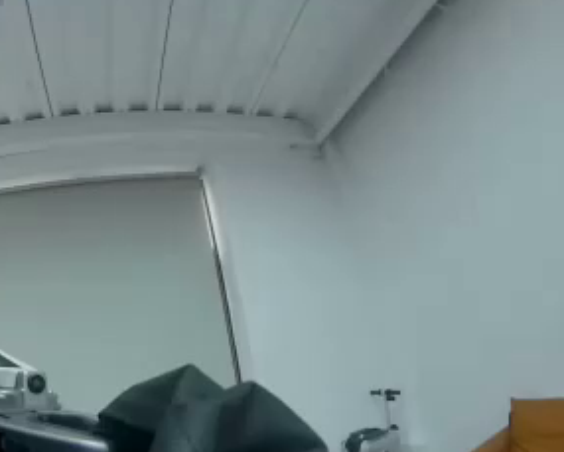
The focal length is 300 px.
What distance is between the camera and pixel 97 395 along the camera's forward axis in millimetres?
1178

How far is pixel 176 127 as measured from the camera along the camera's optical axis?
6.363 feet

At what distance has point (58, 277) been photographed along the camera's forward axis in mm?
1368

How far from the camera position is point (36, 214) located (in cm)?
147.4

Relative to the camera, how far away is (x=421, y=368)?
1.686 m

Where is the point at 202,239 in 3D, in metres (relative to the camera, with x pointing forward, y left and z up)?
(1.901, 0.502, -0.076)

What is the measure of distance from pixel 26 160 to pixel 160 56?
41.41 inches

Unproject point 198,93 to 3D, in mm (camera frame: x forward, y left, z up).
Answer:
(1934, 489, 881)

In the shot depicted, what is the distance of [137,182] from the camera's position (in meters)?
1.886

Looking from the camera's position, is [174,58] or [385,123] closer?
[174,58]

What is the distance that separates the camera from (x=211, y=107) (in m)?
2.084

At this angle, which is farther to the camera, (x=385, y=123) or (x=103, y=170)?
(x=385, y=123)

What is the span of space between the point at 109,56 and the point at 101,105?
0.362m

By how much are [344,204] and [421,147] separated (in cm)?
68.6

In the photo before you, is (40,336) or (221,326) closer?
(40,336)

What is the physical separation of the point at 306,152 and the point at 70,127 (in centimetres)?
169.1

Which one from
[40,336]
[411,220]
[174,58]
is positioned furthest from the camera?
[411,220]

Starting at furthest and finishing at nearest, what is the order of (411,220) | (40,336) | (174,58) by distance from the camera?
1. (411,220)
2. (174,58)
3. (40,336)

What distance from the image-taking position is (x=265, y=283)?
1778mm

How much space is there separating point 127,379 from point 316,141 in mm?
2169

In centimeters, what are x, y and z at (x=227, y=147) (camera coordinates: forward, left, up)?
(216.0, 35.7, 56.3)

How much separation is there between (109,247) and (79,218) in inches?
11.32

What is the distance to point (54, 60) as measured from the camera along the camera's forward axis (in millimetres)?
1285
